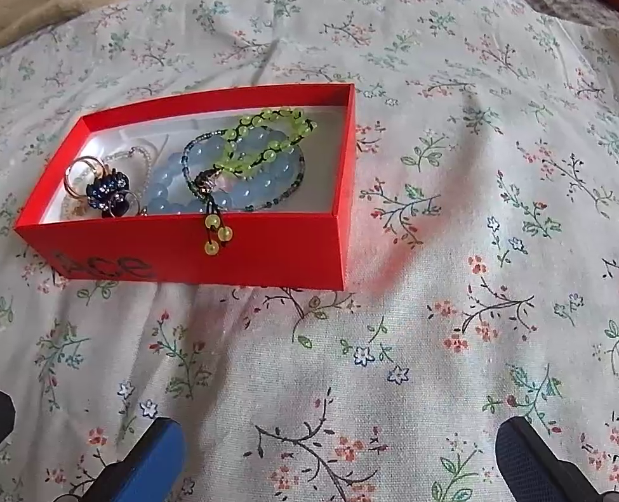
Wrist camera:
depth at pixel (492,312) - 179 mm
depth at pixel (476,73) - 333 mm
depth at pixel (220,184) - 180 mm
